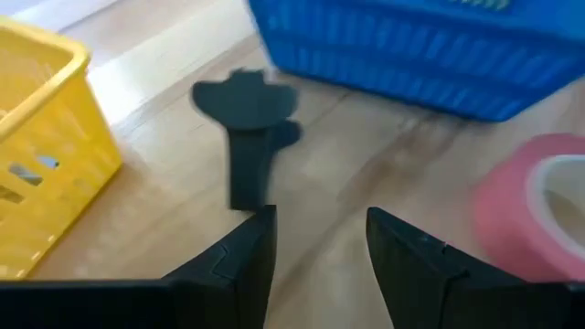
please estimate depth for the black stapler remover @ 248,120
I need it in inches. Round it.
Roughly 4 inches.

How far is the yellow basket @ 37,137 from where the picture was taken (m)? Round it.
That's 0.09 meters.

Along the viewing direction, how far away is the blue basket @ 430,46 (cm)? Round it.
12 centimeters from the camera.

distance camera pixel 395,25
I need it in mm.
I'd estimate 113 millimeters.

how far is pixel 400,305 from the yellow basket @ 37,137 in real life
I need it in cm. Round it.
Straight line: 12 centimeters.

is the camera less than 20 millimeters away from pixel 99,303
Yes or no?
No.

